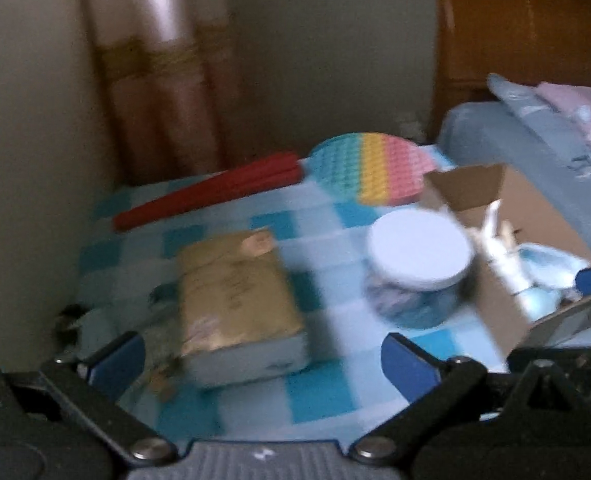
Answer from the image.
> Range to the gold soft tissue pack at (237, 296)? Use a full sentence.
The range from the camera to the gold soft tissue pack at (237, 296) is 11.8 inches.
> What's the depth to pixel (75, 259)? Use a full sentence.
The estimated depth of pixel (75, 259) from the camera is 16.1 inches.
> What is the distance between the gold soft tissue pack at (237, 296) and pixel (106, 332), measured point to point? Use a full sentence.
The segment joining the gold soft tissue pack at (237, 296) and pixel (106, 332) has a length of 5.1 inches.
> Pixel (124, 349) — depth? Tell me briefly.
The camera is separated from pixel (124, 349) by 4.2 inches.
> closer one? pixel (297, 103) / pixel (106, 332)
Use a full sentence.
In the depth comparison of pixel (297, 103) and pixel (106, 332), the closer one is pixel (106, 332).
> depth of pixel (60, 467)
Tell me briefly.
The distance from the camera to pixel (60, 467) is 1.8 inches.
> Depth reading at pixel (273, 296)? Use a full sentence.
Relative to the camera, pixel (273, 296) sits at a depth of 11.8 inches.
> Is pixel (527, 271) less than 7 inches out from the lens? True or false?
False
